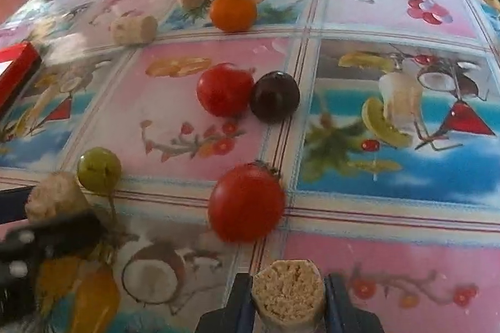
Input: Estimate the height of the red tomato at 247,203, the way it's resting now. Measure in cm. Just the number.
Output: 2.7
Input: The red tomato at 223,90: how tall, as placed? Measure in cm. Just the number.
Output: 2.4
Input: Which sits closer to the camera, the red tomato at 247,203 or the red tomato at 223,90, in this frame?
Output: red tomato at 247,203
